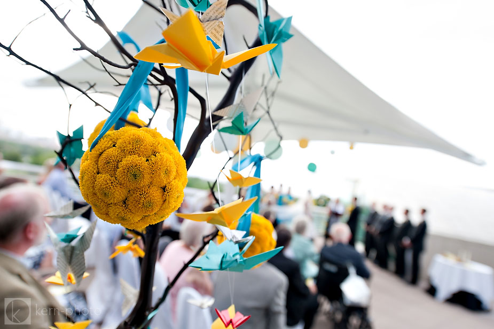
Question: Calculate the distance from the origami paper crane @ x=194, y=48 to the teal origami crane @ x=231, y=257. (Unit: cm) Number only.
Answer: 28.0

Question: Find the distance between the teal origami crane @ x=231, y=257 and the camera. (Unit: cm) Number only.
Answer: 45.2

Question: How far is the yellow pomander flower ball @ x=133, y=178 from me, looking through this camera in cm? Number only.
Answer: 37.0

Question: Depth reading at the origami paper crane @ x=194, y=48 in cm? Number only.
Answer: 32.9

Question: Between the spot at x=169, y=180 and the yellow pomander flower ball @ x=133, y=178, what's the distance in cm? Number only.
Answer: 4.1

